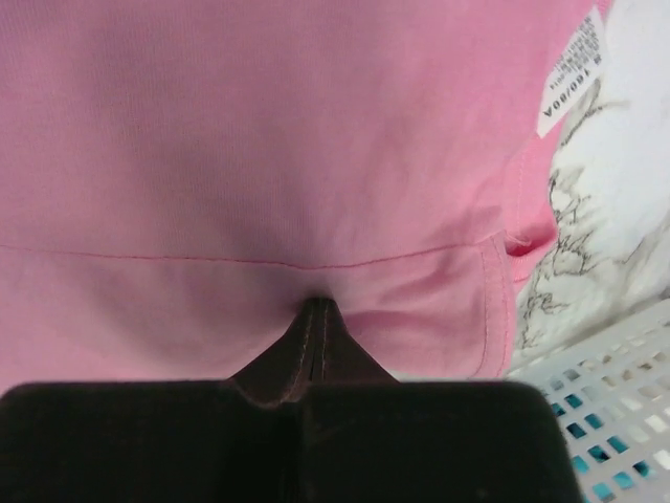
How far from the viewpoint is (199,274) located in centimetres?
12.4

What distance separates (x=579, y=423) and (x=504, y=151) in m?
0.169

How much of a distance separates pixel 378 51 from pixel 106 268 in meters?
0.093

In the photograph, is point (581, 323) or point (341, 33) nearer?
point (341, 33)

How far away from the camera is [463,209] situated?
0.136 m

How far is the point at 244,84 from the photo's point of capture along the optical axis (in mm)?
94

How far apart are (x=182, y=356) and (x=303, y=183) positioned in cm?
7.6

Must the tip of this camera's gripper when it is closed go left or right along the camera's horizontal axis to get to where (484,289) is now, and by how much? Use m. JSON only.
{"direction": "right", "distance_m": 0.062}

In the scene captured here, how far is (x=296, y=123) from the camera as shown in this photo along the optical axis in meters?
0.103

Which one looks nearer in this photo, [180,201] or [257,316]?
[180,201]

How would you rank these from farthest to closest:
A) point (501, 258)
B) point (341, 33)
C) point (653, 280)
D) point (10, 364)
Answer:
point (653, 280)
point (501, 258)
point (10, 364)
point (341, 33)

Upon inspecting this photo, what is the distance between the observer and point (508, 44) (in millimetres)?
106

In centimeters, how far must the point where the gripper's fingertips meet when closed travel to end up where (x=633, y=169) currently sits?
13.9

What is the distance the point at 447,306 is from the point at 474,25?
0.312 feet

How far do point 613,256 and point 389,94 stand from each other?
165mm

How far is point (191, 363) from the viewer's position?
5.72 inches

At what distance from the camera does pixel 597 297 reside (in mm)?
225

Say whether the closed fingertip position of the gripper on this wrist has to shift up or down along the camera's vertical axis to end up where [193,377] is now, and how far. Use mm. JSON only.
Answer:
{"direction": "down", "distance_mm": 27}

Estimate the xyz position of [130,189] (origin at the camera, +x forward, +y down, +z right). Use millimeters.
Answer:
(102, -16, -52)

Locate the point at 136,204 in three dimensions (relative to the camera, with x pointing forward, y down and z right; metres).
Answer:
(0.105, -0.013, -0.052)

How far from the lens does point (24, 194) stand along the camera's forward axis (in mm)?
95

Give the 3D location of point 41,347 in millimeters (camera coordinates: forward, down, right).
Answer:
(122, 28, -89)

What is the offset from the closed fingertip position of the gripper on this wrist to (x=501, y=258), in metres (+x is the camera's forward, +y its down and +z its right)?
(0.004, -0.018, 0.067)

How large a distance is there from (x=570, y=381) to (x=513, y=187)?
15.1cm

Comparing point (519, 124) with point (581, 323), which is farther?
point (581, 323)

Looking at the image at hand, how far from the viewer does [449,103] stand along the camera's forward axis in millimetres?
111

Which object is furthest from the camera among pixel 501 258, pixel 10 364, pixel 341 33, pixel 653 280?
pixel 653 280
